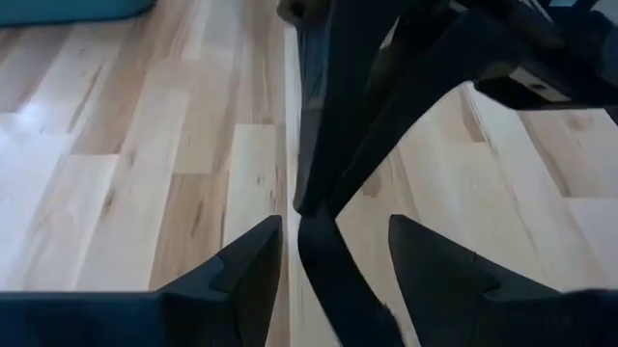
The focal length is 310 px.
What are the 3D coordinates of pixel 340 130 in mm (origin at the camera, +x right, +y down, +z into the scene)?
(9, -14, 97)

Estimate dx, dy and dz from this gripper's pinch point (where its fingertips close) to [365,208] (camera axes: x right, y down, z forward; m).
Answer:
(0.030, 0.005, 0.123)

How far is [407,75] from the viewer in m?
0.095

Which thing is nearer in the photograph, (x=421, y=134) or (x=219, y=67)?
(x=421, y=134)

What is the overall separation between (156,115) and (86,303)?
0.267 m

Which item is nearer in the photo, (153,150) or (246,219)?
(246,219)

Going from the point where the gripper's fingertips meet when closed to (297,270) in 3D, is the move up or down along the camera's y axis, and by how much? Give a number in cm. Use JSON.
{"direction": "down", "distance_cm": 4.3}

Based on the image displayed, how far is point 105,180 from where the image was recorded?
0.231 meters

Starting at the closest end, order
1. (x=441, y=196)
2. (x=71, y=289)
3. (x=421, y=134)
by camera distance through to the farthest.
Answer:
(x=71, y=289), (x=441, y=196), (x=421, y=134)

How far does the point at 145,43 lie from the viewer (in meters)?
0.320

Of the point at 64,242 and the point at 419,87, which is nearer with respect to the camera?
the point at 419,87

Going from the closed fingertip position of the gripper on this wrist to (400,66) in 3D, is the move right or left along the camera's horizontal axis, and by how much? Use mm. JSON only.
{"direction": "right", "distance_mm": 18}

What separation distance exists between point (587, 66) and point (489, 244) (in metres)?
0.148

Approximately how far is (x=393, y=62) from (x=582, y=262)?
0.743 feet

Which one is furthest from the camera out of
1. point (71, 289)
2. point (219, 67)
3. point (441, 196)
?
point (219, 67)

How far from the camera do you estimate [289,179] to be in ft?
0.794

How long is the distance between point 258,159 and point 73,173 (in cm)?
13.8

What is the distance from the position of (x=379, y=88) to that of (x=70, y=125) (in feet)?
0.888

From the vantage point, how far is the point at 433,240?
8.4 cm

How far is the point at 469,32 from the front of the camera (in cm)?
8.8

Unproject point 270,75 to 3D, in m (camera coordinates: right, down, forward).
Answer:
(-0.039, -0.098, 0.305)

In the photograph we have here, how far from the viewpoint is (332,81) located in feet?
0.302

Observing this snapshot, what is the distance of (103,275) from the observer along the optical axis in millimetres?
195

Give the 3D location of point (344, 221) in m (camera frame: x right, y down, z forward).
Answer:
(0.024, 0.032, 0.226)

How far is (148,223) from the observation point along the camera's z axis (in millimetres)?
216

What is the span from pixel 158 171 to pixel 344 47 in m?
0.198

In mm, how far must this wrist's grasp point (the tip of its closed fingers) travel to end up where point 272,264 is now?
30
